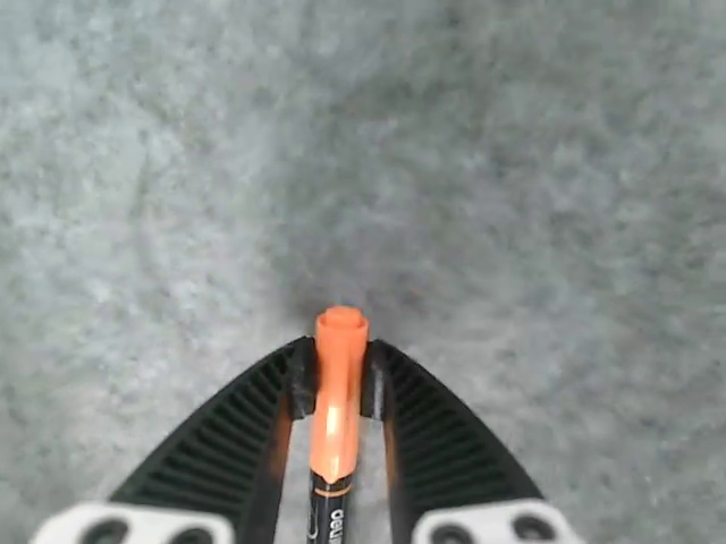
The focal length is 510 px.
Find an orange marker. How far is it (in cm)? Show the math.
Pixel: (342, 325)
Edge pixels: (312, 424), (358, 426)
Span in pixels = √((358 − 312)² + (426 − 424)²) = 46 px
Actual span ≈ 1.1 cm
Depth = focal length × actual span ÷ span in pixels = 510 × 1.1 ÷ 46 = 12.2 cm
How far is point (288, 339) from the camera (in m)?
0.13
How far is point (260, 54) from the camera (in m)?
0.12
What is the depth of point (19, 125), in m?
0.12
